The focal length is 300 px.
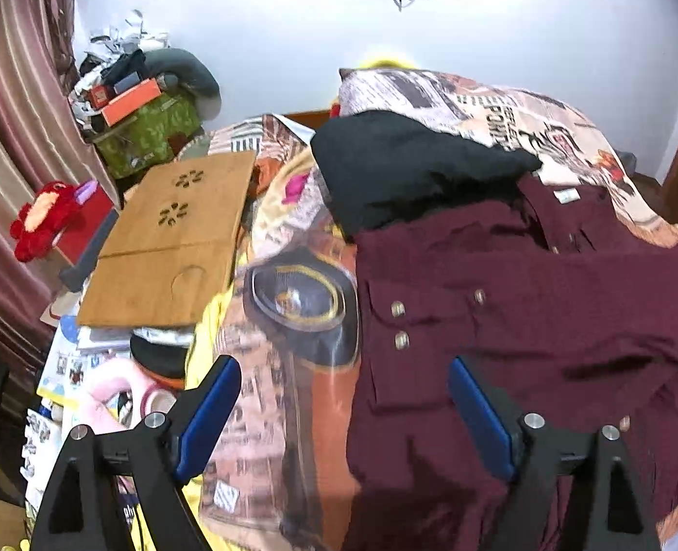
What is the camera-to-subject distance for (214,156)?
0.704 meters

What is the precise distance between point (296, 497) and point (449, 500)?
137mm

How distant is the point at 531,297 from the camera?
25.1 centimetres

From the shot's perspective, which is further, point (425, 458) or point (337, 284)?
point (337, 284)

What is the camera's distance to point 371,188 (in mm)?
330

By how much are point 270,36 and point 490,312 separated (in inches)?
58.62

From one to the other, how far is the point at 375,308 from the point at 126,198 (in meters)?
0.780

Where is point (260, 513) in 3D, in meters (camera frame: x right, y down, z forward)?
(-0.074, 0.220, 0.204)

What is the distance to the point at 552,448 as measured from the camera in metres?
0.051

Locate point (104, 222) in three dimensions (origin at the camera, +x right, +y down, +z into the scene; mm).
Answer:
(-742, -171, 714)

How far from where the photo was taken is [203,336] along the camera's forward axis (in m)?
0.310

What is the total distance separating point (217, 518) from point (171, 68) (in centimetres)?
154.3

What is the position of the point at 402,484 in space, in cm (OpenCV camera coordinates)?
(4.5, 14.8, 17.0)

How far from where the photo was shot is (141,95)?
34.83 inches

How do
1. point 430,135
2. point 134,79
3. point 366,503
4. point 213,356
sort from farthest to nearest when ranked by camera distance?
point 134,79
point 430,135
point 213,356
point 366,503

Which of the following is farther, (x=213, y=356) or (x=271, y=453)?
(x=213, y=356)

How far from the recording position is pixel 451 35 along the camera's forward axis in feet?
3.164

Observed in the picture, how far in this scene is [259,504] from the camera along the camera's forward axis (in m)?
0.210

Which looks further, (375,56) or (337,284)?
(375,56)

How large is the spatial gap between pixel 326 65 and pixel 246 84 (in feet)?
1.387

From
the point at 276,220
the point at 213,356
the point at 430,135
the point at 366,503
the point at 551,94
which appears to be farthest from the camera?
the point at 551,94

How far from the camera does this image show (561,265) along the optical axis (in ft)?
0.870

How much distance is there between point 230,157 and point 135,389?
59.0 centimetres
